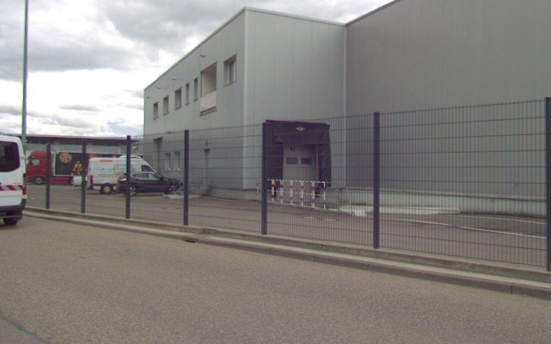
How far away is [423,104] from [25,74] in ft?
53.0

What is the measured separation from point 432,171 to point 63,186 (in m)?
14.7

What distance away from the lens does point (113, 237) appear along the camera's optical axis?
10842mm

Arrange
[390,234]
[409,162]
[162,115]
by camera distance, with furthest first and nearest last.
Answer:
[162,115] → [409,162] → [390,234]

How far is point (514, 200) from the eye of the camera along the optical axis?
17048 millimetres

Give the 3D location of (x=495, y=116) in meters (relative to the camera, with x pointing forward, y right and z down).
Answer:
(18.03, 8.19, -2.03)

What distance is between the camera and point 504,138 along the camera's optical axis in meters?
17.6

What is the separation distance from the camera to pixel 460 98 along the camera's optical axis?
64.3 ft

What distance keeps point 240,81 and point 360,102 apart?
6.42m

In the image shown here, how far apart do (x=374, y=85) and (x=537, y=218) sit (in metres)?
11.4

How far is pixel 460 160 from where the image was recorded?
64.6 feet

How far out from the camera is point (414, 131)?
2216 centimetres

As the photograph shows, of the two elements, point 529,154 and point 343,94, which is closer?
point 529,154

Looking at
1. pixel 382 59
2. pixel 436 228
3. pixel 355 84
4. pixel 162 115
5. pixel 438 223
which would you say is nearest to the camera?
pixel 436 228

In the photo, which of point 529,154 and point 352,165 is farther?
point 352,165

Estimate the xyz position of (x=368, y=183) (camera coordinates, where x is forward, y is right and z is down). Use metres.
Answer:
(25.36, 4.83, 0.56)

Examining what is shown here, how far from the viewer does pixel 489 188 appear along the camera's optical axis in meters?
18.3

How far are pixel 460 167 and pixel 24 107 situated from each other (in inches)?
666

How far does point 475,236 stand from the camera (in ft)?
36.3

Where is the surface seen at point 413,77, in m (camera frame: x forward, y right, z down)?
(22.16, 6.33, -4.19)

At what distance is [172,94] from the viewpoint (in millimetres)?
39195

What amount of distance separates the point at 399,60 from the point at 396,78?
2.61 ft
